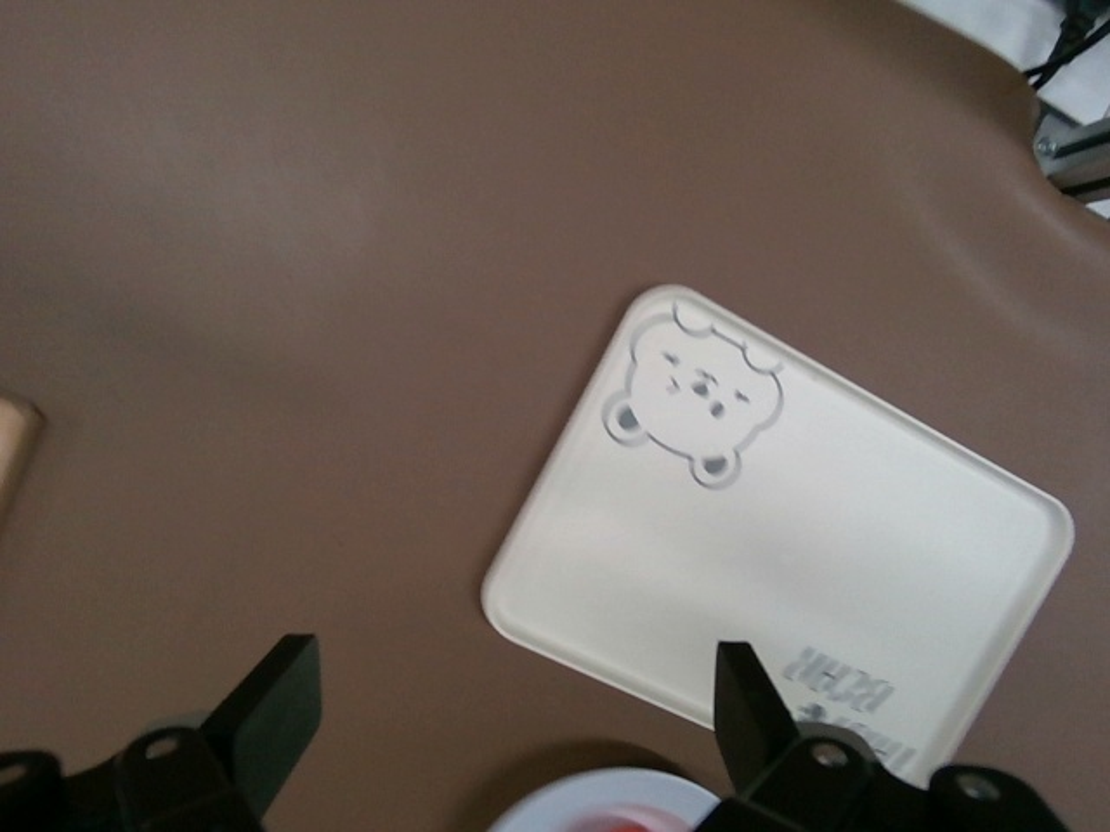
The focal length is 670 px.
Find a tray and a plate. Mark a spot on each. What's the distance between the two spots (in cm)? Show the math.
Tray: at (798, 539), depth ≈ 47.7 cm
Plate: at (609, 806), depth ≈ 46.9 cm
Gap across the image ≈ 23.0 cm
Depth gap = 47.7 - 46.9 = 0.8 cm
Straight-line distance = sqrt(gap across the image^2 + depth gap^2) = sqrt(23.0^2 + 0.8^2) = 23.0 cm
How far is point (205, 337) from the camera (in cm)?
42.7
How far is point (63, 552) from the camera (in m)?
0.43
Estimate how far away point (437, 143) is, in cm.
42.7
